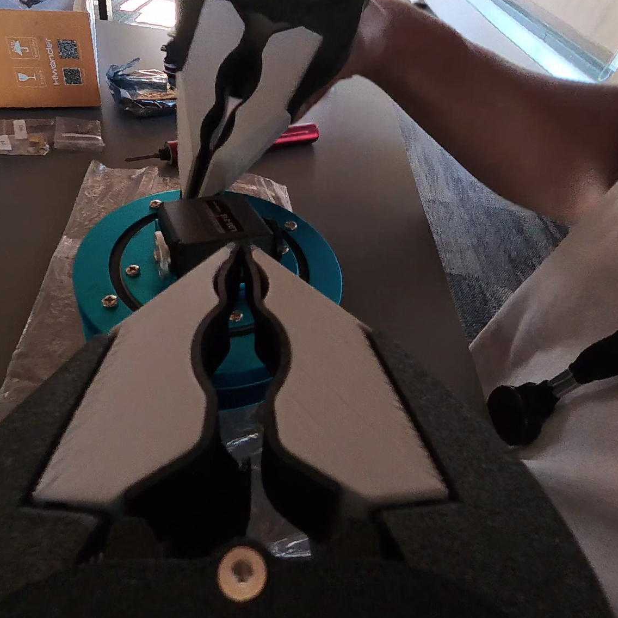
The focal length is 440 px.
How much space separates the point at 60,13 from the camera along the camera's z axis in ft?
1.146

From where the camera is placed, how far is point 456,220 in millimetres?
1892

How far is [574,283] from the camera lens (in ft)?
0.880

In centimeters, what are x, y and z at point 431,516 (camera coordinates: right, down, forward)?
(1.6, 2.9, 6.6)

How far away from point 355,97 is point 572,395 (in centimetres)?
46.5

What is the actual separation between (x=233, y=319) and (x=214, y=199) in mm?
59

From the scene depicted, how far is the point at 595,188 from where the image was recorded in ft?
1.074

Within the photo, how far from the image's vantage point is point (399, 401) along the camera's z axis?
0.083 m

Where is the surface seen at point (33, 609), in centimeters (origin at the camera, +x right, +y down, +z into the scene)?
(-3.1, 3.3, 4.6)

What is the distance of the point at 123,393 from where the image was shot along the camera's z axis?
0.252 feet

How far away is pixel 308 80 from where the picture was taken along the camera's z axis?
0.209 metres

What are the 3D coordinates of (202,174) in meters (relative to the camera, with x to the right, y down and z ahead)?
(-0.055, -0.069, 0.212)

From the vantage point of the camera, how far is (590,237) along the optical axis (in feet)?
0.875

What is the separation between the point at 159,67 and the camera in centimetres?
52.6

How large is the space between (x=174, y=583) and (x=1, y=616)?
0.019m
